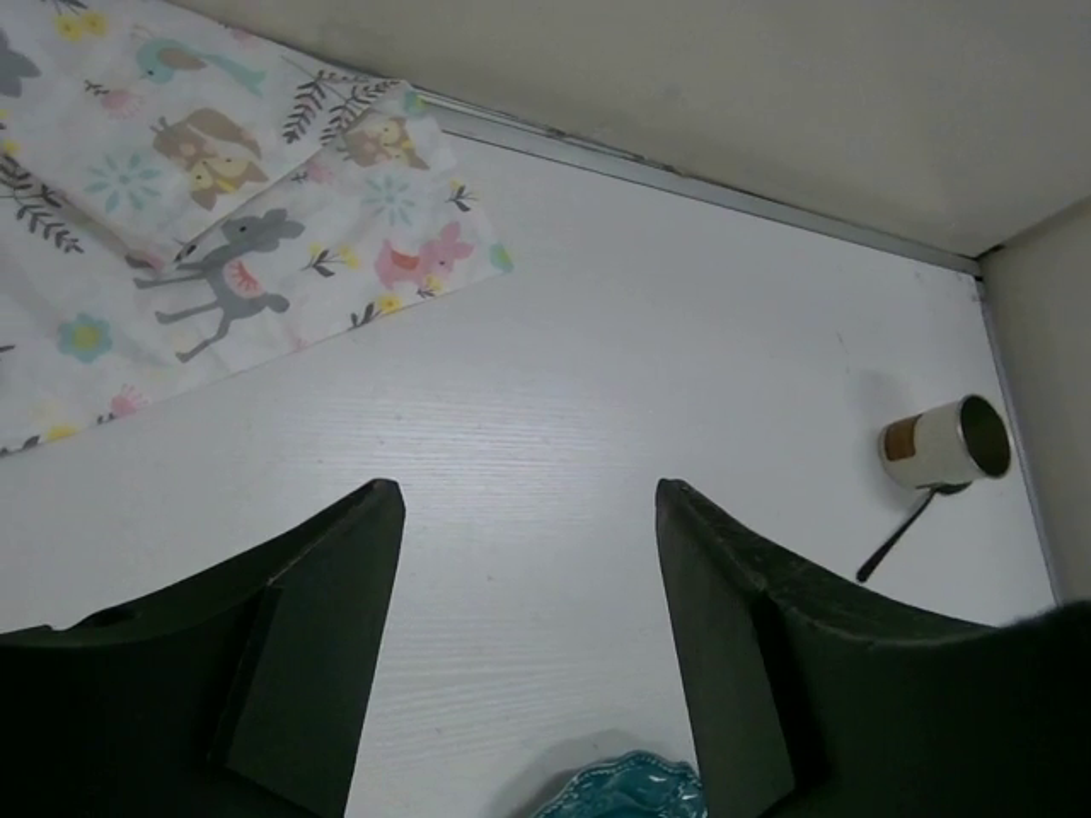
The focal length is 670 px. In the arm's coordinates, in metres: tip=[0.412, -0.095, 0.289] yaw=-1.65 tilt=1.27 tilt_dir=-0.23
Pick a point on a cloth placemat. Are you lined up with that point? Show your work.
Cloth placemat: pixel (241, 205)
Going straight down, the gripper lands at: (327, 592)
Offset right in the image ~ -0.079 m
Offset up in the image ~ 0.226 m
Image right, in the arm's axes = (cos(yaw), sin(yaw)) = (cos(-1.65), sin(-1.65)) = (-0.079, -0.997)
Image up, in the arm's axes = (-sin(yaw), cos(yaw)) = (0.997, -0.079)
Move = offset right * image right + offset up * image up = -0.079 * (-0.079, -0.997) + 0.226 * (0.997, -0.079) = (0.232, 0.061) m
New position = tip + move = (0.412, -0.095) + (0.232, 0.061) = (0.644, -0.034) m
Distance to move = sqrt(0.232**2 + 0.061**2) = 0.240 m
Lined up (within 0.02 m)? 0.240 >= 0.02, so no
